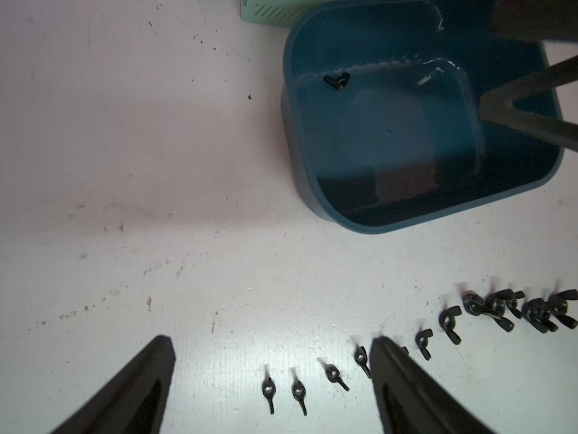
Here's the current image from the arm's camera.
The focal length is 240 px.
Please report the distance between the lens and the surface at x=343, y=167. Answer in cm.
24.2 centimeters

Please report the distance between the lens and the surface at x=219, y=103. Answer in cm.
21.8 centimeters

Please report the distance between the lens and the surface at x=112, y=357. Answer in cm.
18.5 centimeters

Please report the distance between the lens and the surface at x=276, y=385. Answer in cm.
21.7 centimeters

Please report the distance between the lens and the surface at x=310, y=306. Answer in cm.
22.9 centimeters

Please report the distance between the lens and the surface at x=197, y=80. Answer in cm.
21.4 centimeters

